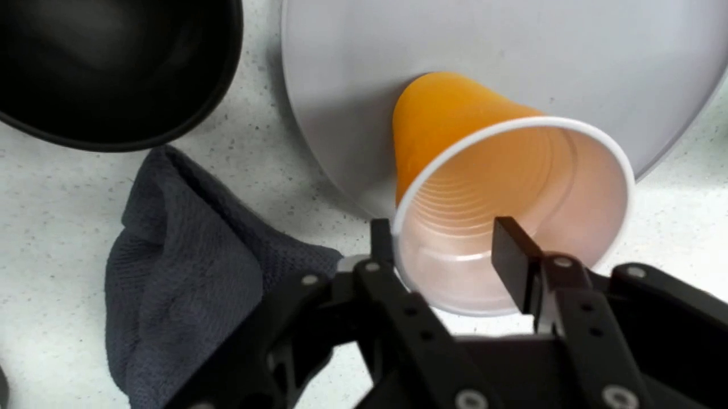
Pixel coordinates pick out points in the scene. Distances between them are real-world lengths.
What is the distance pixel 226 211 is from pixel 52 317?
17.0cm

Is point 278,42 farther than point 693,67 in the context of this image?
No

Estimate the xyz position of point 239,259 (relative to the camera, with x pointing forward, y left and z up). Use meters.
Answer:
(0.260, 0.080, -0.038)

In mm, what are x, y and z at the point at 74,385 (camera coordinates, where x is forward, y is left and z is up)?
(344, 243, -154)

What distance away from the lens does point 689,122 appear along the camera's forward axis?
27.0 cm

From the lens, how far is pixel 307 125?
24.4cm

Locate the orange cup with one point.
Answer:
(441, 113)

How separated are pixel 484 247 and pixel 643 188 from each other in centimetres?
18.7

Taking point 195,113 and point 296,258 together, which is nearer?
point 195,113

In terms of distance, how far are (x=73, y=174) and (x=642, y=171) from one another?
36.8 cm

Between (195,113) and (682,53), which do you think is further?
(682,53)

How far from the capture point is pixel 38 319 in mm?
305

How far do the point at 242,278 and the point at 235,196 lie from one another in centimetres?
5.3

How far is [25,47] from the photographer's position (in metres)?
0.189

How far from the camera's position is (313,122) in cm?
24.5

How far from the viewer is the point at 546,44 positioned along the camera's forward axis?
0.799 feet

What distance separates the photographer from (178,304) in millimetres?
238

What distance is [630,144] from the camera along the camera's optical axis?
0.282m
